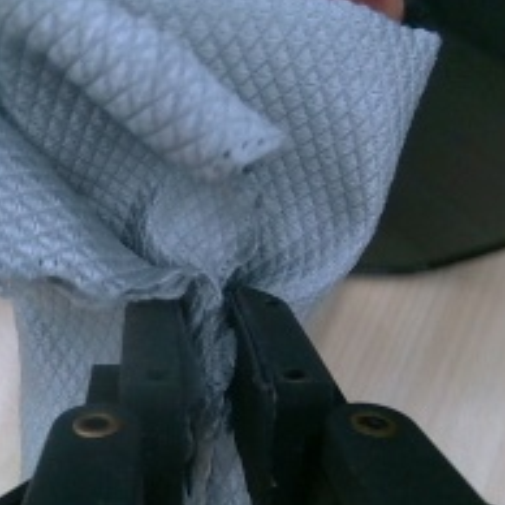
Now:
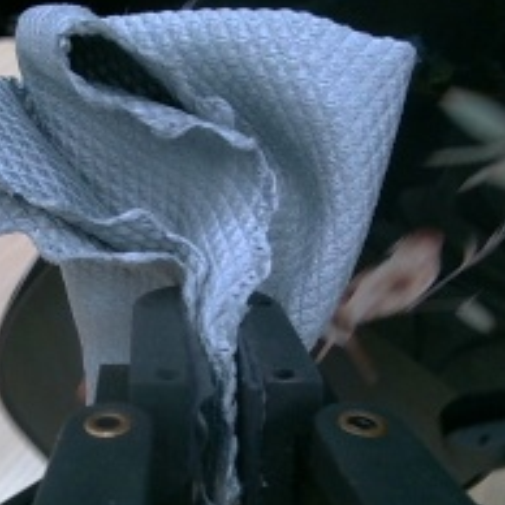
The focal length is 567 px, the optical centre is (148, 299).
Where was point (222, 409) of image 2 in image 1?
moved
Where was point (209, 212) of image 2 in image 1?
moved
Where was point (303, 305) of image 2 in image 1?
moved
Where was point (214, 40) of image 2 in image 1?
moved
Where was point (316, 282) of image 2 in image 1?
moved
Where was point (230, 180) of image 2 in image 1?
moved
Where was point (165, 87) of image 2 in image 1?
moved
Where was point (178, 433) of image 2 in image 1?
on the gripper
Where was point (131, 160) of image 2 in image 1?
moved
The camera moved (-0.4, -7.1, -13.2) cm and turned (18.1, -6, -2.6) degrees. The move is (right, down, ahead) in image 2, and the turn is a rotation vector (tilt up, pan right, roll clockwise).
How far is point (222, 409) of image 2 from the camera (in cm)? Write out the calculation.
In image 1: it moved, so can't triangulate
Depth by eye ≈ 8.9 cm
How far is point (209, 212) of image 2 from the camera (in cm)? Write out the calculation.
In image 1: it moved, so can't triangulate
Depth by eye ≈ 9.8 cm
